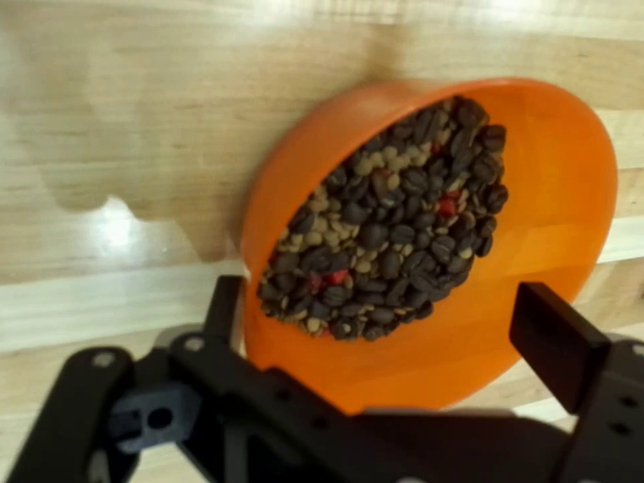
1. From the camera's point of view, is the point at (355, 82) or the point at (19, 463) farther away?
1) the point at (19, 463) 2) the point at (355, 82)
2
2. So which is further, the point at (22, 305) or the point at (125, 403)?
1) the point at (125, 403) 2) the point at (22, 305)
2
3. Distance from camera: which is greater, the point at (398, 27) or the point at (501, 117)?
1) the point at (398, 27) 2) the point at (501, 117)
2
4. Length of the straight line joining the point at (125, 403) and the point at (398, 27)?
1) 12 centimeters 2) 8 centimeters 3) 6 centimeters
1
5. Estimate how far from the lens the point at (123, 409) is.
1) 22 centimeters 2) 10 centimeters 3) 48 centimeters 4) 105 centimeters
2
